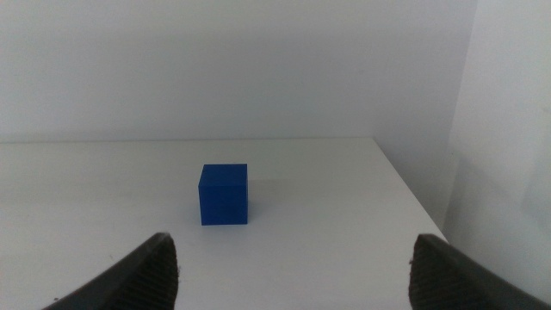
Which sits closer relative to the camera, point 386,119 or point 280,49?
point 280,49

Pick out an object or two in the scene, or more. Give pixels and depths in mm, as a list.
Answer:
- blue cube (223,194): 407 mm

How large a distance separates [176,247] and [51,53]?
0.398 metres

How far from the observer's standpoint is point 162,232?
41.6 centimetres

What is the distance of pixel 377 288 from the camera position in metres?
0.338

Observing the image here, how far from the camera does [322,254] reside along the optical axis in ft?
1.248

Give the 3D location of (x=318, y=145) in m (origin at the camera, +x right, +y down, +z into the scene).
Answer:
(0.080, -0.018, 0.634)

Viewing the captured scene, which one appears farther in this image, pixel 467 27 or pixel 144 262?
pixel 467 27

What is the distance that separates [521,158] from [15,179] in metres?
0.661

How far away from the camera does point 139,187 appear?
506 millimetres

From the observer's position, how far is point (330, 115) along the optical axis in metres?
0.649

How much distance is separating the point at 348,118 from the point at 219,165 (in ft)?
0.939

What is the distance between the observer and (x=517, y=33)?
1.628 ft

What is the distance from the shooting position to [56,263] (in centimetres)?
36.9

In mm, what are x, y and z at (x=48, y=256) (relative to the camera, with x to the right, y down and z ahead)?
(-215, 96, 380)

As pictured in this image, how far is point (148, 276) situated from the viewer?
0.309 feet

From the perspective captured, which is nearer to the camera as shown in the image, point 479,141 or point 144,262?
point 144,262

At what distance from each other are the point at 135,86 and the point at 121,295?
1.914ft
